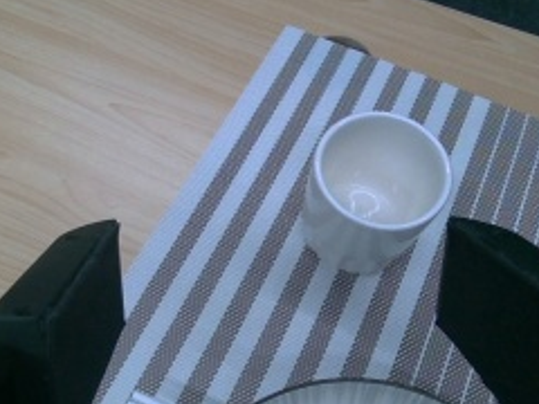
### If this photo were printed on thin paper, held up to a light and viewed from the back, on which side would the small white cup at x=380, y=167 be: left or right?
Left.

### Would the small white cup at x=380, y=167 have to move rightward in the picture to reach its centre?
No.

